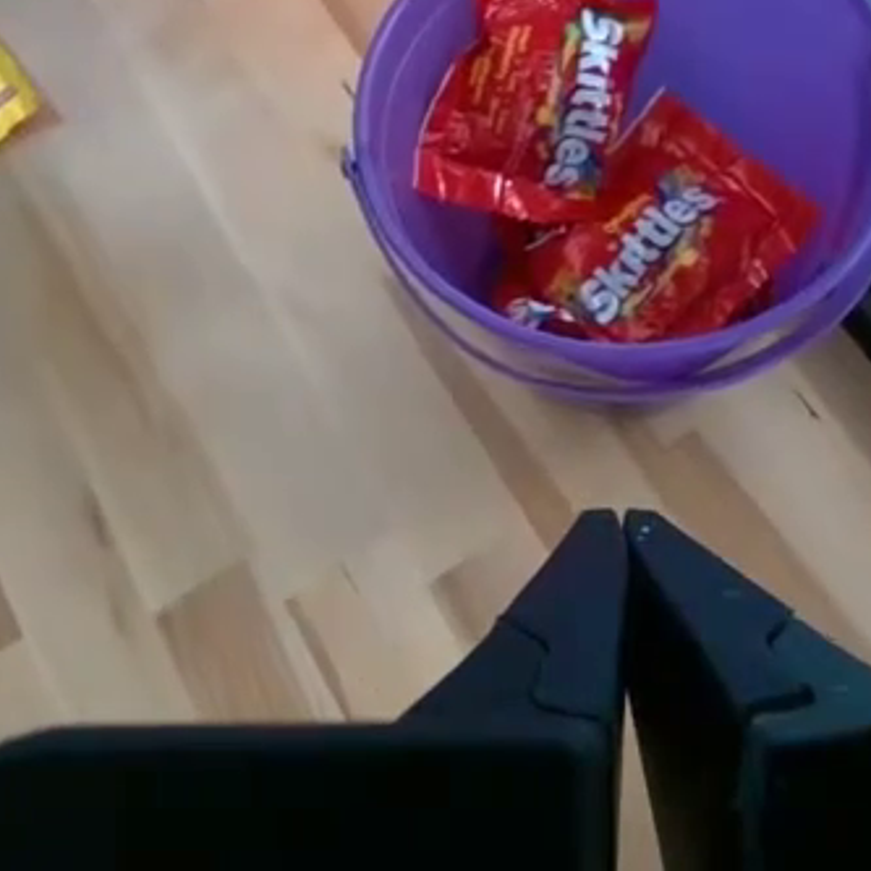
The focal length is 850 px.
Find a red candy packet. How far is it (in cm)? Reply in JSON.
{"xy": [529, 100], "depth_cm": 26.2}
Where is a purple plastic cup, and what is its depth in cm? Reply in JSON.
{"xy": [780, 51], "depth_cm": 25.9}
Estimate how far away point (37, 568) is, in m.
0.313
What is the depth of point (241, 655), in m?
0.301
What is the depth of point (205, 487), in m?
0.319
